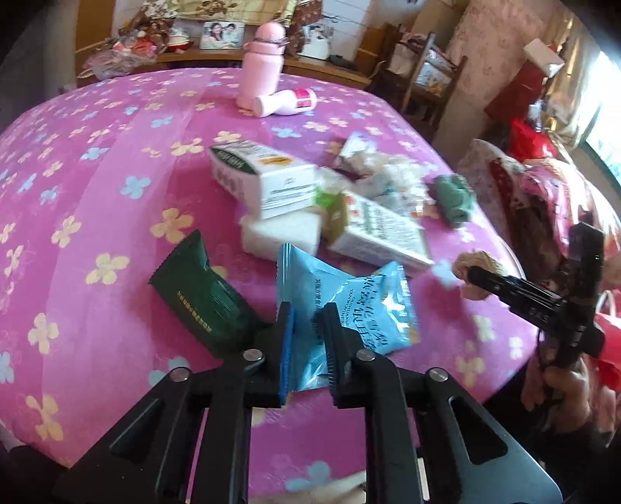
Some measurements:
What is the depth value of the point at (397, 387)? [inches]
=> The depth is 2.3 in.
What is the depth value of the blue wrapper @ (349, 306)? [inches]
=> The depth is 5.6 in.
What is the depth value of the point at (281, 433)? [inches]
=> The depth is 4.8 in.
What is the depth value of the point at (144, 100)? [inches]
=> The depth is 12.9 in.
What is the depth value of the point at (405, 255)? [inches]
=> The depth is 7.9 in.
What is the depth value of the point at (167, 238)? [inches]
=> The depth is 7.1 in.
